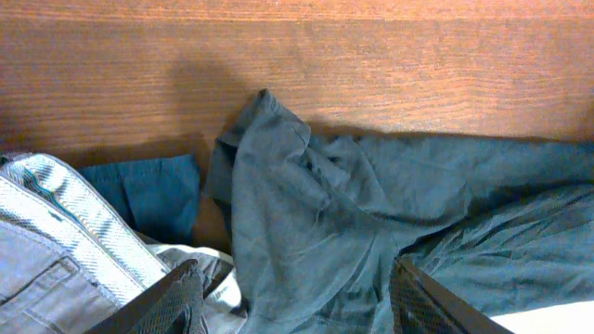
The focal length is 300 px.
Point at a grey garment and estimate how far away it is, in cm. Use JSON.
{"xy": [57, 301], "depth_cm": 18.2}
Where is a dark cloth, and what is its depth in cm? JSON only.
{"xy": [149, 188], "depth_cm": 24.4}
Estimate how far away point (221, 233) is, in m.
0.282
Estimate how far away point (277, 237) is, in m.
0.271
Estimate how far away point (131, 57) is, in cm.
24.4
